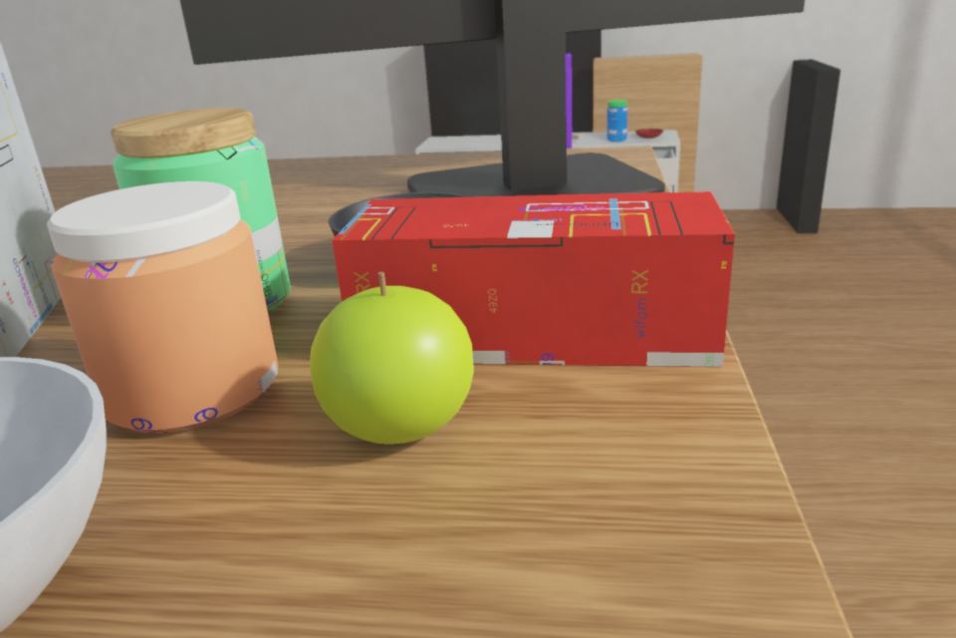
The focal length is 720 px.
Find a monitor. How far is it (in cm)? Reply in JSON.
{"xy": [519, 63], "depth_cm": 62.0}
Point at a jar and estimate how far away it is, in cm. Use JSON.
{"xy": [164, 303], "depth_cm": 31.3}
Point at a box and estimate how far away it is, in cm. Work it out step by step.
Position in the image: (558, 273)
Edge pixels: (339, 279), (730, 279)
Size in pixels = 730 - 339 = 391 px
Real size ~ 19.6 cm
Distance = focal length * real size / size in pixels = 720 * 19.6 / 391 = 36.1 cm
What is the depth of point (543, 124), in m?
0.646
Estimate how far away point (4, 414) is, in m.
0.293
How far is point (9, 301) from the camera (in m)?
0.432
